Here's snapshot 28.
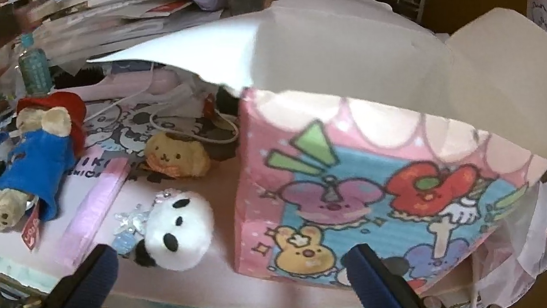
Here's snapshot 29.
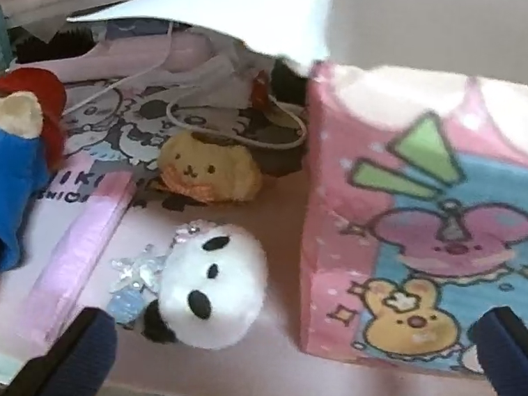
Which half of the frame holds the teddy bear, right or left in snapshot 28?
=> left
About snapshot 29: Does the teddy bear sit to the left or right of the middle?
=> left
